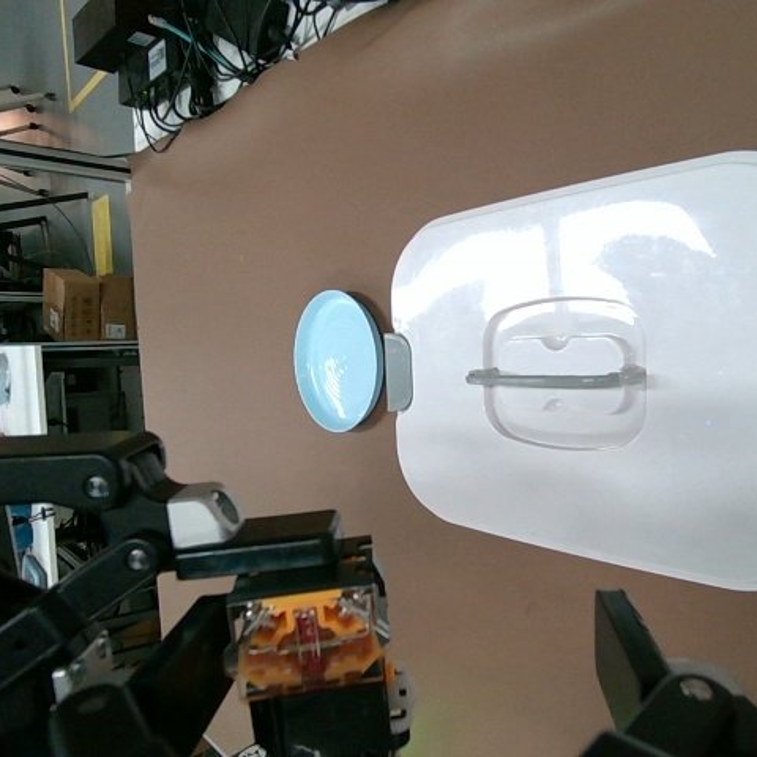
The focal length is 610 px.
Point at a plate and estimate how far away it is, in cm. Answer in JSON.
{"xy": [338, 343], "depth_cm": 79.1}
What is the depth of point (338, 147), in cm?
79.0
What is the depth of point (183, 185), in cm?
111.5
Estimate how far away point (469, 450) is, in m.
0.457
